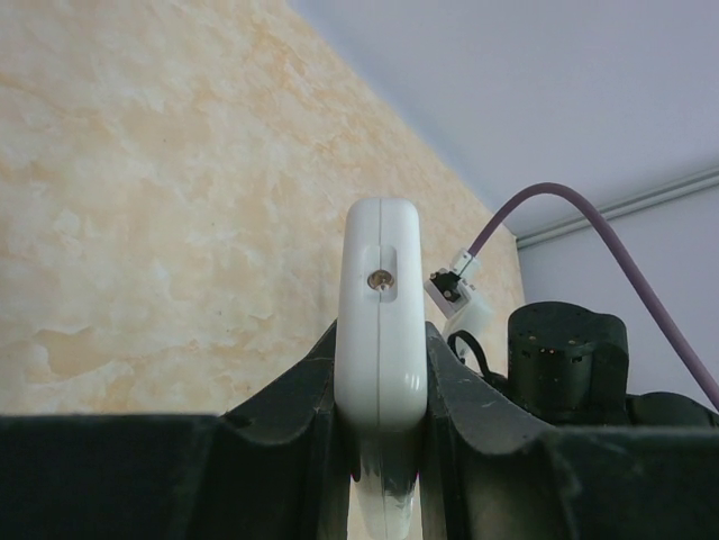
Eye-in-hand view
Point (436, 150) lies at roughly 816 mm from the camera.
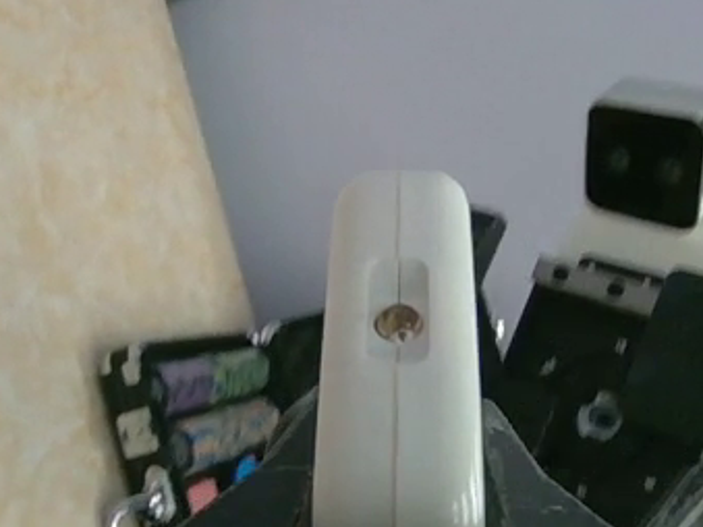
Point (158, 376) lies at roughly 620 mm from the camera.
